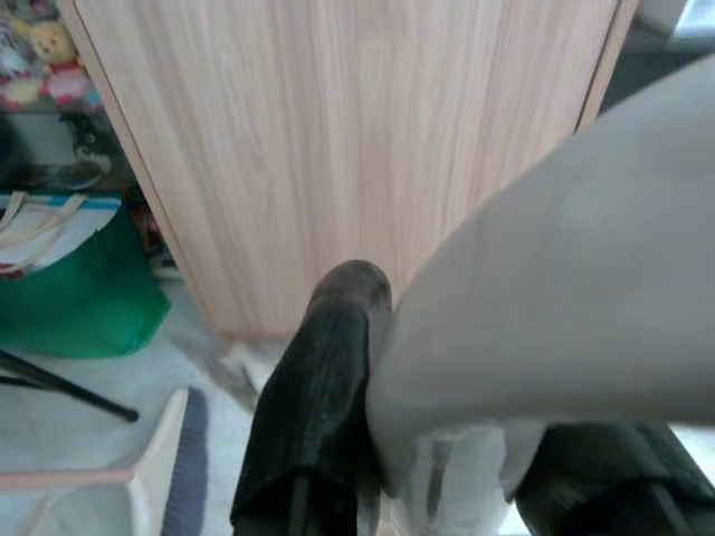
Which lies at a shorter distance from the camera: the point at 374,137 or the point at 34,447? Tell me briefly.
The closer one is the point at 374,137.
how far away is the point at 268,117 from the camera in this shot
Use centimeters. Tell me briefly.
The point at 268,117 sits about 53.6 cm away.
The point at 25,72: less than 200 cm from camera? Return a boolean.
True
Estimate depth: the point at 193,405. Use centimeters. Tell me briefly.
84.5 cm or so.
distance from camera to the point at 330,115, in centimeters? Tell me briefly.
It's 52.7 cm away.
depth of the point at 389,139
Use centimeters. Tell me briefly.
Close to 54.3 cm.
